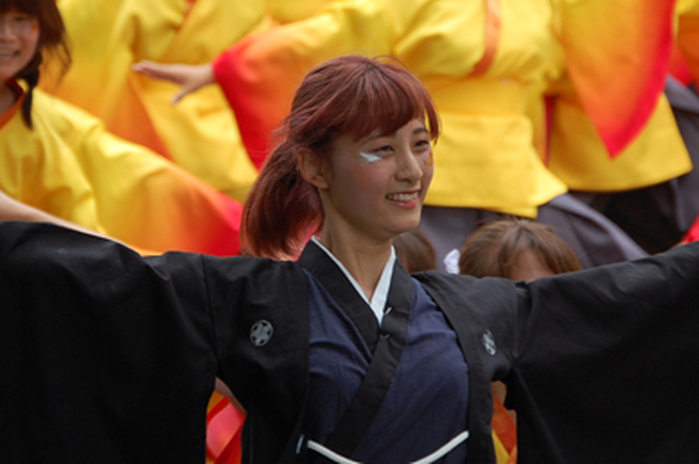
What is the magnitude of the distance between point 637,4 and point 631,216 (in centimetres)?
83

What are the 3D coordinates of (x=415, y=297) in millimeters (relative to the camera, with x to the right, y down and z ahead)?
(98, 97, 4180)

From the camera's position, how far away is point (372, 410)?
3.96 metres

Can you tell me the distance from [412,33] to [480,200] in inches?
20.4

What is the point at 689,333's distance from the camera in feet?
14.6

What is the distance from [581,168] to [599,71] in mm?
490

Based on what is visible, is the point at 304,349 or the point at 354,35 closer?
the point at 304,349

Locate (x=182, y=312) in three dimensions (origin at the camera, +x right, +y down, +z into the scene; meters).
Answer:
(-0.24, 0.11, 4.03)

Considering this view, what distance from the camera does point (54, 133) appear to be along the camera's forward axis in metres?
6.84

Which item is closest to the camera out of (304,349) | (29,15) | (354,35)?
(304,349)

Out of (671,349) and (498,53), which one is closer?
(671,349)

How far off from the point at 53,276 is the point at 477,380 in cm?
63

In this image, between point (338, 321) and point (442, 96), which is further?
point (442, 96)

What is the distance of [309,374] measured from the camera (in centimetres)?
397

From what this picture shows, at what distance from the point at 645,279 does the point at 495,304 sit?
0.26m

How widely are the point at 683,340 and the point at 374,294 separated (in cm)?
58

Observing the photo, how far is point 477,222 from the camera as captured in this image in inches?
320

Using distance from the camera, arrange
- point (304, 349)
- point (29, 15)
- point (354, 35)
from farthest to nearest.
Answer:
point (354, 35) → point (29, 15) → point (304, 349)

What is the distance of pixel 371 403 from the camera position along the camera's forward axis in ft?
13.0

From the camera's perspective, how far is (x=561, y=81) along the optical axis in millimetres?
8945

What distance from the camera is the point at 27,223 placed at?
4.12m

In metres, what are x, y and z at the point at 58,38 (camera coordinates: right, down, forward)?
(-0.69, -0.46, 6.72)

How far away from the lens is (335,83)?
13.5 feet
